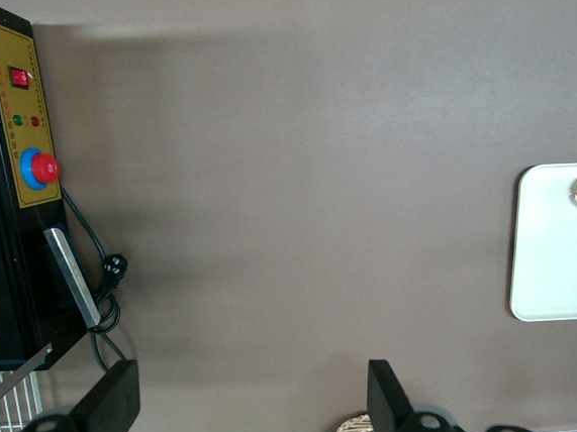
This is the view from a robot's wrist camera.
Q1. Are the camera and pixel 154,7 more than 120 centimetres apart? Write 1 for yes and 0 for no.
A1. 0

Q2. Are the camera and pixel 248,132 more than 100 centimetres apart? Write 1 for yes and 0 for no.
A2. 0

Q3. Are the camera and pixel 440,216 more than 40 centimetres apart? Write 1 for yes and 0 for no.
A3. 1

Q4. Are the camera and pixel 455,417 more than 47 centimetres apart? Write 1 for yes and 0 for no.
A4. 1

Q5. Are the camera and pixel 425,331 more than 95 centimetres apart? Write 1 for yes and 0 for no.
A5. 0

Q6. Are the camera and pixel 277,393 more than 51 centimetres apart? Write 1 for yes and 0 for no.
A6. 1

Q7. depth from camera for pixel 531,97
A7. I'd say 56.2 centimetres.

